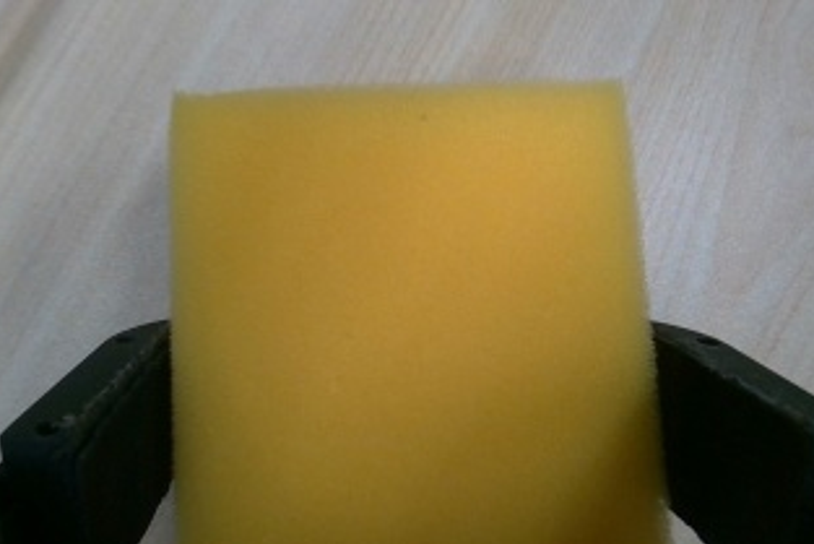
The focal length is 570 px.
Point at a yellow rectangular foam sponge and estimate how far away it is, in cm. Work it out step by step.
Pixel: (420, 467)
Endpoints: (175, 363), (648, 353)
Span in pixels = √((648 - 175)² + (363 - 353)²) = 473 px
Actual span ≈ 6.6 cm
Distance from the camera = focal length · actual span / span in pixels = 570 · 6.6 / 473 = 8.0 cm
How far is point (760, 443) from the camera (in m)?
0.07
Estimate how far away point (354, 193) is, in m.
0.08
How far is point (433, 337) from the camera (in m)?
0.07
